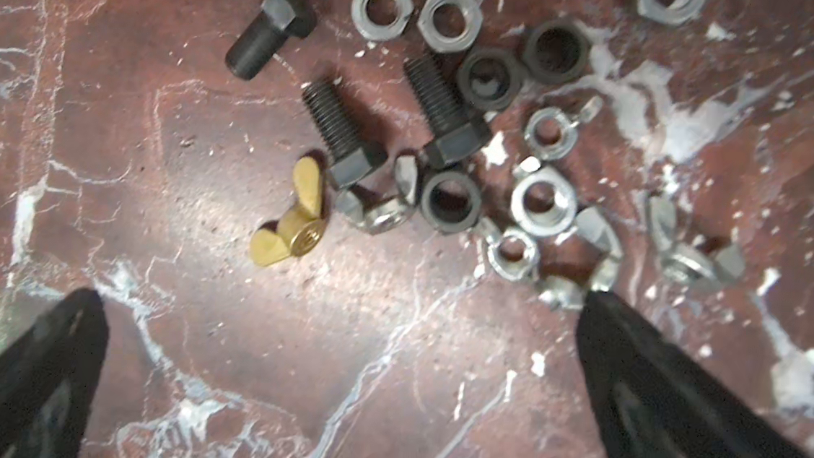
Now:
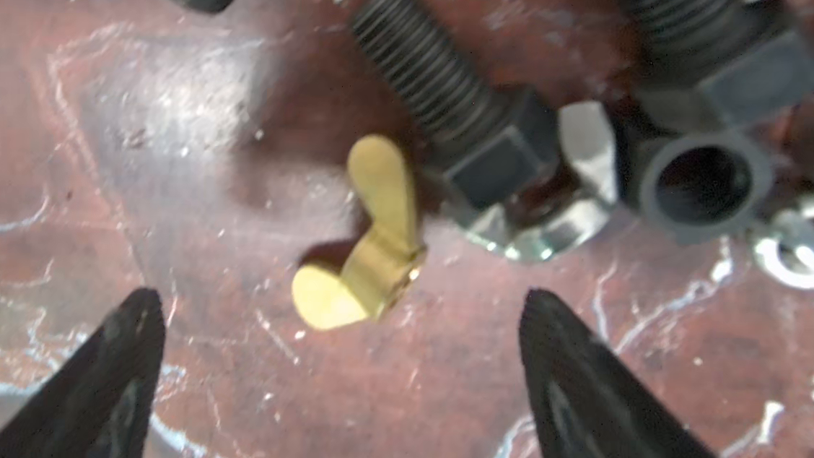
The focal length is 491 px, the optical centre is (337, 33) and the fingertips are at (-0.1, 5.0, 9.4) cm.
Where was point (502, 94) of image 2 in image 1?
[365, 140]
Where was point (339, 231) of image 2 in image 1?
[282, 210]
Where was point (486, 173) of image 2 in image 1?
[344, 170]
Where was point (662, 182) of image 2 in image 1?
[433, 198]
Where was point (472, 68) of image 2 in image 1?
[355, 127]
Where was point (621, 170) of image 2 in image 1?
[419, 191]
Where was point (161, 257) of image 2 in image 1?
[182, 215]
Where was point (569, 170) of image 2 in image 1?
[393, 184]
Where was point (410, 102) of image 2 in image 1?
[319, 135]
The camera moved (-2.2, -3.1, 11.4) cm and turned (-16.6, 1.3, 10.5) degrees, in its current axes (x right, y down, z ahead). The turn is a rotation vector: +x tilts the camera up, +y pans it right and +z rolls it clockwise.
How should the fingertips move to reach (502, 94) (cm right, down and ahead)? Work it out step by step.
Match in image 1: (365, 140)
Lens distortion: small
Without the rotation = (365, 140) rotated by (16.6, -1.3, -10.5) degrees = (359, -9)
Parallax in x = 359 - 502 = -143 px
Pixels from centre = 359 - 337 = 22 px
Depth = (focal length * move right - pixels from centre * move ahead) / parallax = (491 * (-2.2) - 22 * 11.4) / (-143) = (-1080.2 - 250.8) / (-143) = -1331 / (-143) = 9.3 cm
Right of the camera = (x - centre x) * depth / focal length = (502 - 337) * 9.3 / 491 = 3.1 cm
Down from the camera = (y - centre y) * depth / focal length = (94 - 33) * 9.3 / 491 = 1.2 cm
Offset = (right, down, depth) - fingertips = (3.1, 1.2, 9.3) - (-0.1, 5.0, 9.4) = (3.2, -3.8, -0.1) cm
Between the fingers? no
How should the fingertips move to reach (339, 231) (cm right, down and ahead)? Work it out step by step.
Match in image 1: (282, 210)
Lens distortion: small
Without the rotation = (282, 210) rotated by (16.6, -1.3, -10.5) degrees = (293, 69)
Parallax in y = 69 - 231 = -162 px
Pixels from centre = 69 - 33 = 36 px
Depth = (focal length * move down - pixels from centre * move ahead) / parallax = (491 * (-3.1) - 36 * 11.4) / (-162) = (-1522.1 - 410.4) / (-162) = -1932.5 / (-162) = 11.9 cm
Right of the camera ≈ 0.1 cm
Down from the camera ≈ 4.5 cm
Offset = (right, down, depth) - fingertips = (0.1, 4.5, 11.9) - (-0.1, 5.0, 9.4) = (0.2, -0.5, 2.5) cm
Between the fingers? no
